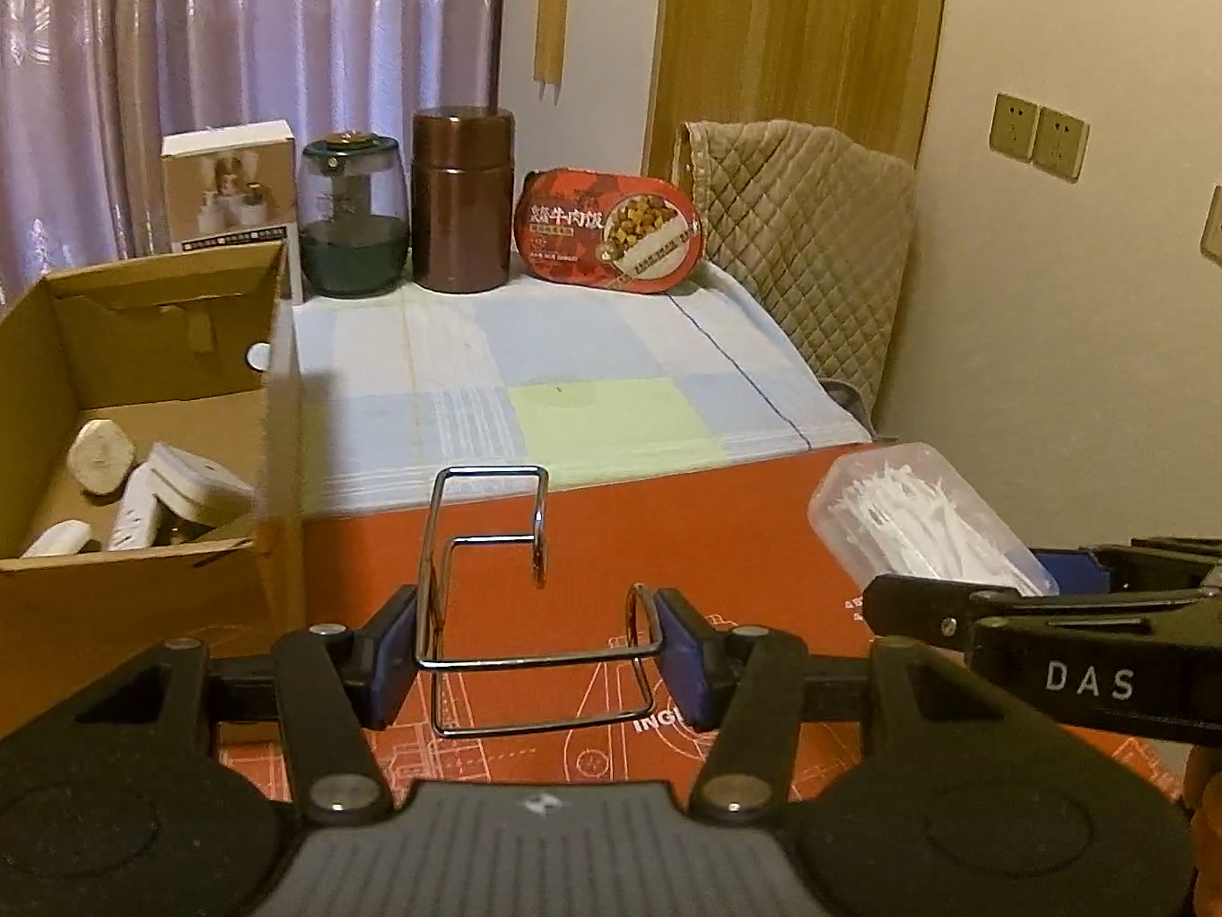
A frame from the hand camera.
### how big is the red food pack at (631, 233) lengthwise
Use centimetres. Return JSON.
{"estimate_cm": 21.1}

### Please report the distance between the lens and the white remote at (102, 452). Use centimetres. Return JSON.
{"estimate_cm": 39.4}

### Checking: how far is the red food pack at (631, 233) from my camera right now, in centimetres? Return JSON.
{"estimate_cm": 72.3}

